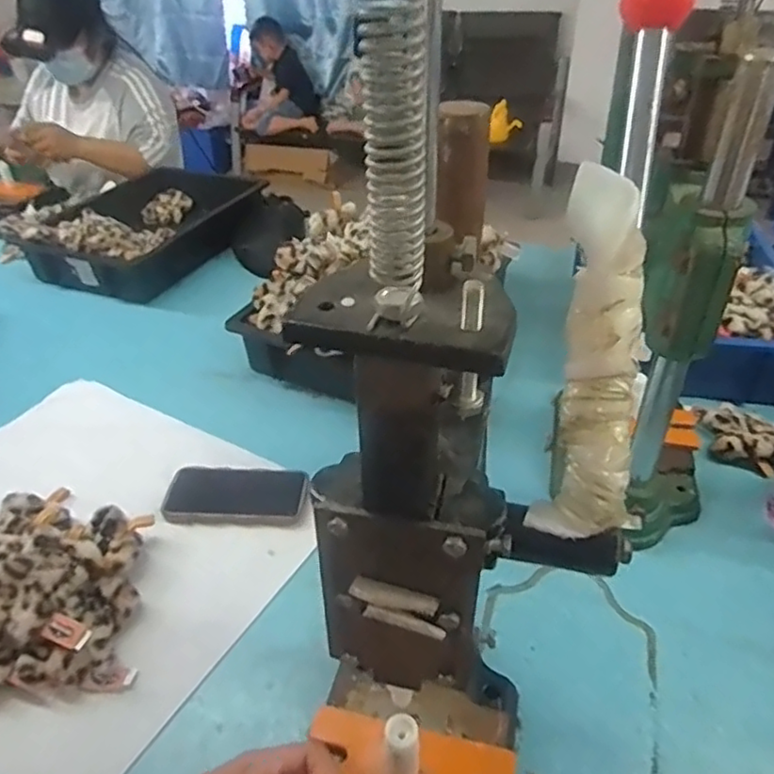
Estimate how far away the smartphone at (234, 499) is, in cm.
76.2
